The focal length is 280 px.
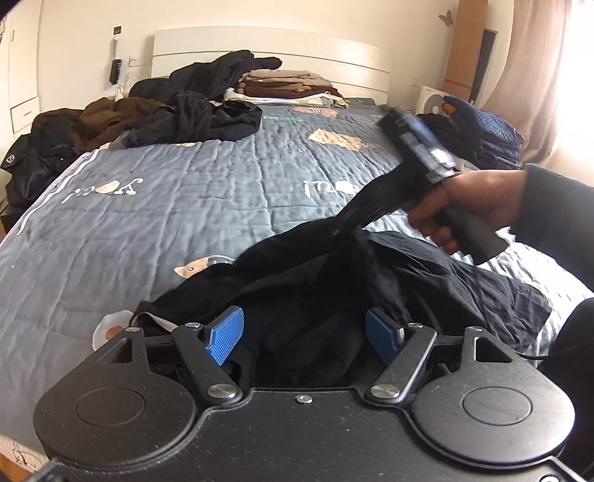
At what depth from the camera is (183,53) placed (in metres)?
1.39

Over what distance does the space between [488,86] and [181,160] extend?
2157 millimetres

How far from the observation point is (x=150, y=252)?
379 millimetres

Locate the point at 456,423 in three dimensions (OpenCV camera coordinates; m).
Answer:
(0.033, 0.039, 0.044)

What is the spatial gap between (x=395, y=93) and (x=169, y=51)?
1717 millimetres

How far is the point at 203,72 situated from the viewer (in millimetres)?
1227

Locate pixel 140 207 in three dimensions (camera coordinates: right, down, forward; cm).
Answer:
(-31.4, -7.3, 46.6)

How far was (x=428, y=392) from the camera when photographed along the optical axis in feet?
0.19

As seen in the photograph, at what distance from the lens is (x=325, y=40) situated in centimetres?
155.2

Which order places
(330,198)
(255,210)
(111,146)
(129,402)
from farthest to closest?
(111,146)
(330,198)
(255,210)
(129,402)

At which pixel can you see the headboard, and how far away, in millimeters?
(271, 45), 1499 millimeters

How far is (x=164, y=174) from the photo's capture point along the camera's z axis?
22.99 inches

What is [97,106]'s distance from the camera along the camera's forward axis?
0.88 metres

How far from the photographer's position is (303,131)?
1004 mm

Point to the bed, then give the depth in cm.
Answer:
[186, 208], 48.6 cm

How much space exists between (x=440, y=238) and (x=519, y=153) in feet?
2.85

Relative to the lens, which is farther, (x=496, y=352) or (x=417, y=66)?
(x=417, y=66)

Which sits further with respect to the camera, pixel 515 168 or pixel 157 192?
pixel 515 168

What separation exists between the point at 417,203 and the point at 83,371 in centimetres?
27.7
